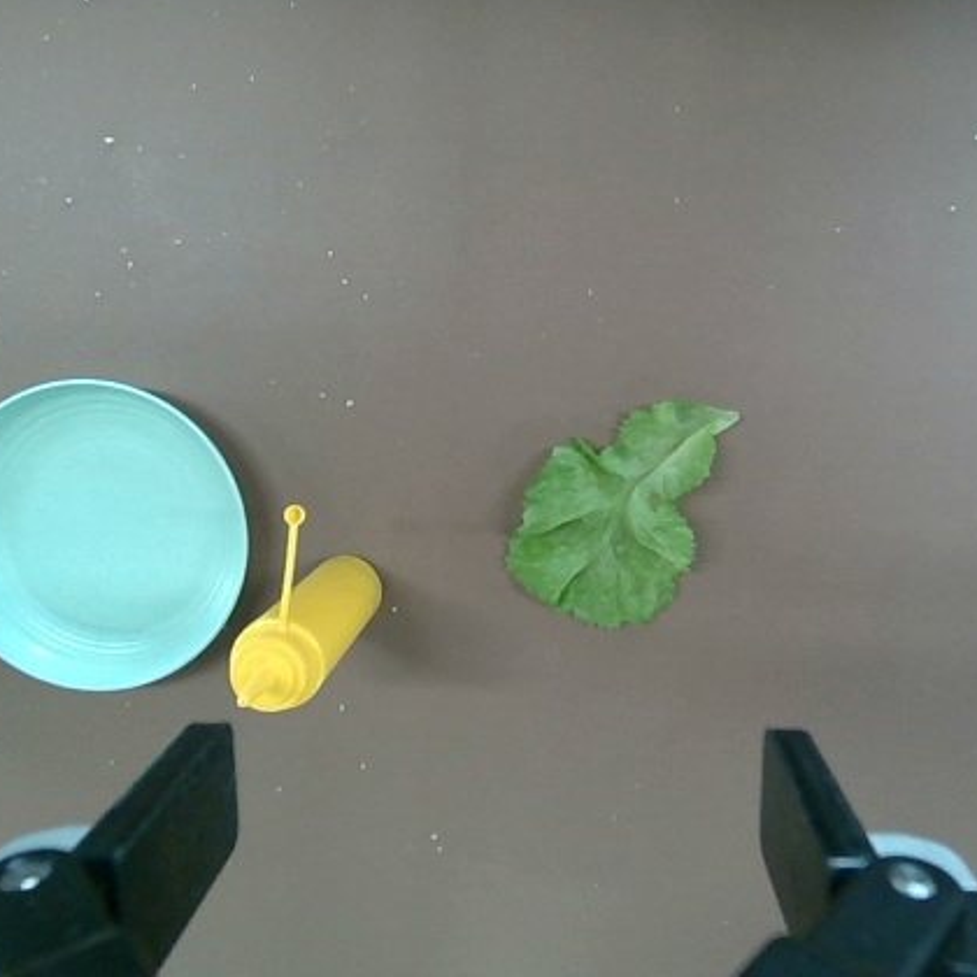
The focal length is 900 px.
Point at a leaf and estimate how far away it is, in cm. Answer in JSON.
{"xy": [603, 545], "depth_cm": 57.5}
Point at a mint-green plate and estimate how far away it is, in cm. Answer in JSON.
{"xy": [91, 536], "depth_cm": 58.0}
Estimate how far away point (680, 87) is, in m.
0.56
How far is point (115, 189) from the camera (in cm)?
56.6
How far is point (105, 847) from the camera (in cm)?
11.4
